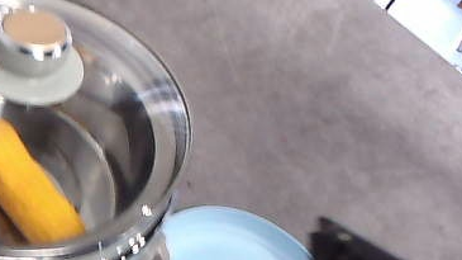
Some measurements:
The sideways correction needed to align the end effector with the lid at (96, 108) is 0.048m to the left.
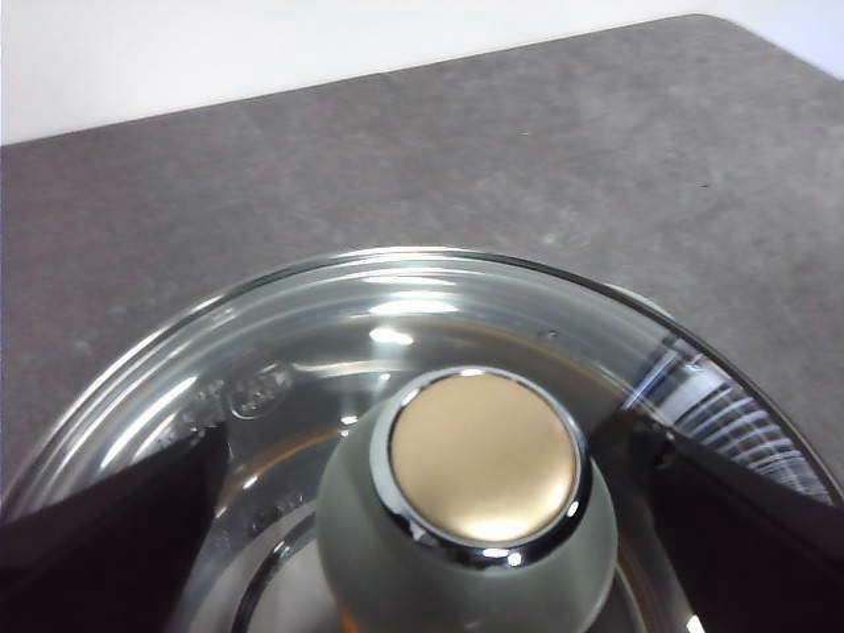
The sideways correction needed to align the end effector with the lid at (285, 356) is 0.054m to the left.
